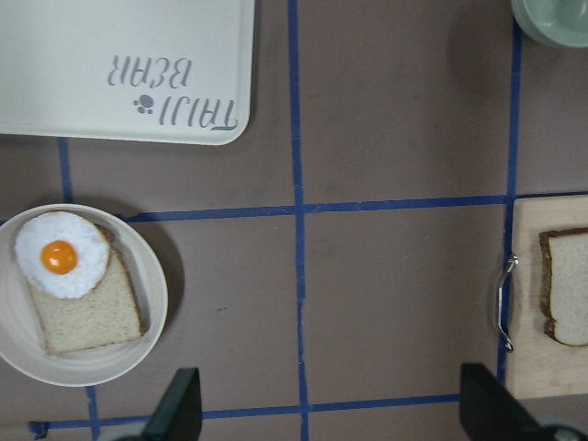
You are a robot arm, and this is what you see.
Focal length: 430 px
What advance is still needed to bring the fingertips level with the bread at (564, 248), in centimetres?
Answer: 29.8cm.
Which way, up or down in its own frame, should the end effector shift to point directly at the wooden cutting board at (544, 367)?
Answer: Down.
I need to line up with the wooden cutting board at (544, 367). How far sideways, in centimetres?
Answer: Right 27.5cm.
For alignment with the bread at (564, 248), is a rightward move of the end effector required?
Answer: Yes.
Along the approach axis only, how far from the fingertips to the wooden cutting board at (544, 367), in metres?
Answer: 0.319m.
